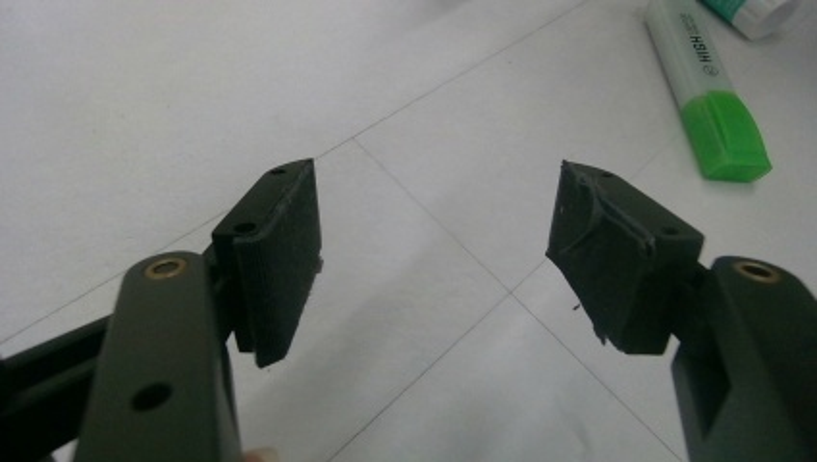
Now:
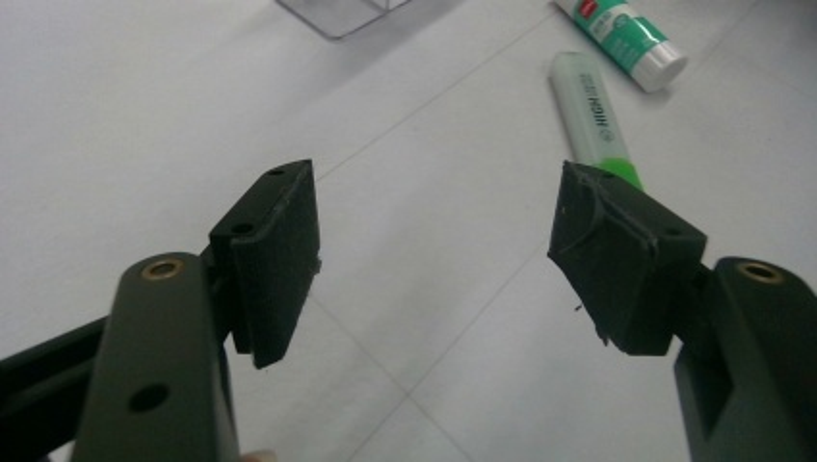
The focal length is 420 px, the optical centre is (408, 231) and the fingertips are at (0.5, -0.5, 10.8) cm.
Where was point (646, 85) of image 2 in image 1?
[750, 33]
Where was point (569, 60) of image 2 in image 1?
[666, 2]
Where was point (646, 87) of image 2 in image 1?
[750, 35]
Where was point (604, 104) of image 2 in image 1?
[706, 42]
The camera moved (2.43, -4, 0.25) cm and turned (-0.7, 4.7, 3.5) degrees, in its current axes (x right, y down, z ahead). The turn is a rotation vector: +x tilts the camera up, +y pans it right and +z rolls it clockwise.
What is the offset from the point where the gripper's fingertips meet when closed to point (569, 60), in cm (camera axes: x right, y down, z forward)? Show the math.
In image 1: (666, 2)
Lens distortion: small
Corrected for the turn = (666, 2) rotated by (0.7, -4.7, -3.5) degrees = (609, -8)
Parallax in y = -8 − 60 = -68 px
Pixels from centre = -8 − 231 = -239 px
Depth = (focal length × move down − pixels from centre × move ahead) / parallax = (420 × (-4) − (-239) × 0.25) / (-68) = (-1680 − (-59.75)) / (-68) = -1620.25 / (-68) = 23.8 cm
Right of the camera = (x − centre x) × depth / focal length = (569 − 408) × 23.8 / 420 = 9.1 cm
Down from the camera = (y − centre y) × depth / focal length = (60 − 231) × 23.8 / 420 = -9.7 cm
Offset = (right, down, depth) − fingertips = (9.1, -9.7, 23.8) − (0.5, -0.5, 10.8) = (8.6, -9.2, 13.0) cm
If I closed now, would that point be between the fingertips? no
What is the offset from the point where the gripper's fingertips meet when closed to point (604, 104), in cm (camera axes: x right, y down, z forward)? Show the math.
In image 1: (706, 42)
Lens distortion: small
Corrected for the turn = (706, 42) rotated by (0.7, -4.7, -3.5) degrees = (647, 30)
Parallax in y = 30 − 104 = -74 px
Pixels from centre = 30 − 231 = -201 px
Depth = (focal length × move down − pixels from centre × move ahead) / parallax = (420 × (-4) − (-201) × 0.25) / (-74) = (-1680 − (-50.25)) / (-74) = -1629.75 / (-74) = 22.0 cm
Right of the camera = (x − centre x) × depth / focal length = (604 − 408) × 22.0 / 420 = 10.3 cm
Down from the camera = (y − centre y) × depth / focal length = (104 − 231) × 22.0 / 420 = -6.7 cm
Offset = (right, down, depth) − fingertips = (10.3, -6.7, 22.0) − (0.5, -0.5, 10.8) = (9.8, -6.2, 11.2) cm
If I closed now, would that point be between the fingertips? no
